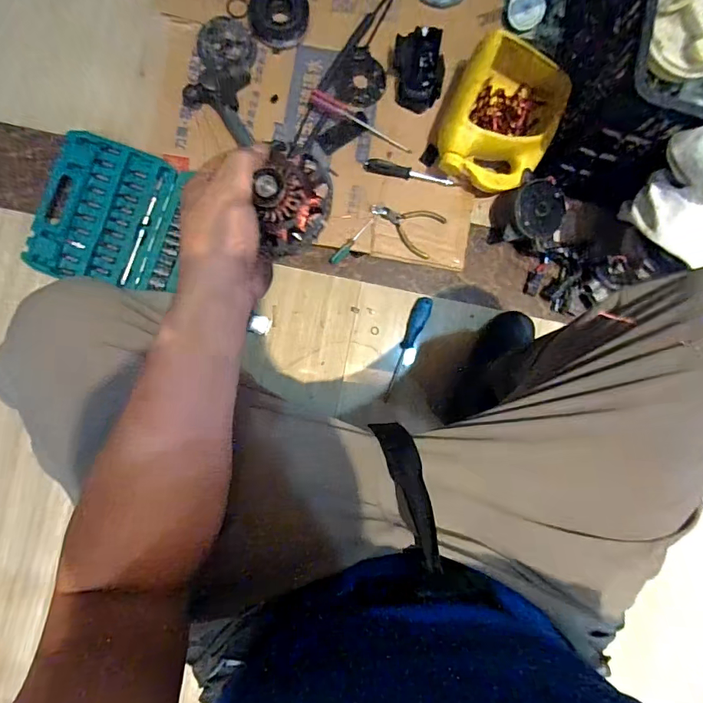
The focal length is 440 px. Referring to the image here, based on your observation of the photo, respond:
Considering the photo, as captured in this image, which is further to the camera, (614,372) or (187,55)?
(187,55)

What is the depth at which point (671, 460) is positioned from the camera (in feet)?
1.14

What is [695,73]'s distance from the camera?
1.915ft

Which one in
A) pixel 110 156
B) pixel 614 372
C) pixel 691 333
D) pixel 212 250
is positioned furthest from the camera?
pixel 110 156

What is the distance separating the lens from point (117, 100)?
30.42 inches

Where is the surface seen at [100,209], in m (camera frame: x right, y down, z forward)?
(-0.436, -0.246, 0.758)

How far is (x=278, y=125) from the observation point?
0.79 meters

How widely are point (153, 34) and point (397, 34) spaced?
43.7cm

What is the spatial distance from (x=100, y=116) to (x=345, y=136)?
438 mm

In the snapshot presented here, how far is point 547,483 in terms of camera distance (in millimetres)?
397

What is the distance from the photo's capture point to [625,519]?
372 millimetres

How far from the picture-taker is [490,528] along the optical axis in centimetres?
40.9

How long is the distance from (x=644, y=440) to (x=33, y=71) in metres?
1.11

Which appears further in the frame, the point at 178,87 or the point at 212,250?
the point at 178,87

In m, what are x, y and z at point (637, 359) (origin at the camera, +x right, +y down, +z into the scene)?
(0.237, 0.007, 0.362)

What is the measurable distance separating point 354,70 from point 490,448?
2.387 feet

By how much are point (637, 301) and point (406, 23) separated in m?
0.71

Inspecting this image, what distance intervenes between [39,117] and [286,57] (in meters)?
0.47

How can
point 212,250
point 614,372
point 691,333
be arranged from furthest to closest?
point 614,372
point 691,333
point 212,250

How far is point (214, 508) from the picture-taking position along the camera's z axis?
33.3 centimetres

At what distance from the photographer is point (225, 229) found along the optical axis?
0.924 ft

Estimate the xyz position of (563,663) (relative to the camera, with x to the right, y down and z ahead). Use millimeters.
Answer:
(145, 214, 299)
